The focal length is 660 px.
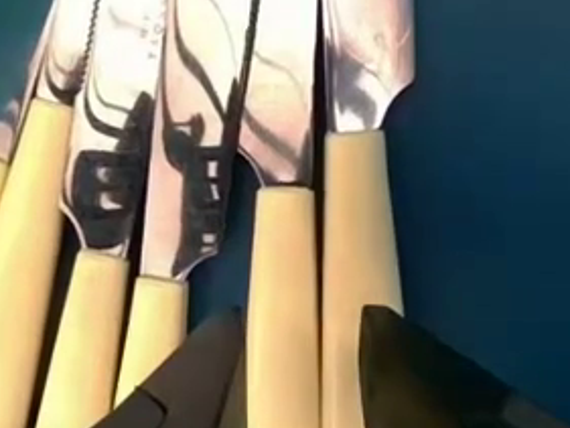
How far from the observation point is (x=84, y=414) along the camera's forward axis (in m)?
0.131

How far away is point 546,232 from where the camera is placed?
0.126 meters

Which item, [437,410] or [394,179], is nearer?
[437,410]

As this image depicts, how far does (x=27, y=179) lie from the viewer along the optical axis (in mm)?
132

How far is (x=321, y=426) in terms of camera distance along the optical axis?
0.408 feet

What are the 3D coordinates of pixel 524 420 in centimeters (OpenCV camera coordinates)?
(2.4, 2.1, 6.8)

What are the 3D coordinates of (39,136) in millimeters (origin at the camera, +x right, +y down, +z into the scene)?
(-50, -16, 132)

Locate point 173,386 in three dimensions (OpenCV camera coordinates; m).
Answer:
(-0.013, 0.020, 0.074)

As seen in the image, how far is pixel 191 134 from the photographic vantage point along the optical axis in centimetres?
12.9

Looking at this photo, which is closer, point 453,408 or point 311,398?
point 453,408

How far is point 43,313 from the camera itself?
5.31 inches

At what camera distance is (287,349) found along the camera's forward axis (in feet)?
0.403

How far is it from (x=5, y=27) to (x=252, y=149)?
6.0 cm

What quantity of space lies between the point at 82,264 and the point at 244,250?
3.4 cm

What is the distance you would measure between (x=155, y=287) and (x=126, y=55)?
1.83 inches

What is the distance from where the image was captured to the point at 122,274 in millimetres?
135

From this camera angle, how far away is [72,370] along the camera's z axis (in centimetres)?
13.1

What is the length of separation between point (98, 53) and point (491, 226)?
8.3 cm

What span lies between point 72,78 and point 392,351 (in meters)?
0.084

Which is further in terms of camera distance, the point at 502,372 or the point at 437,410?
the point at 502,372

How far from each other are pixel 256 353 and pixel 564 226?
62 mm
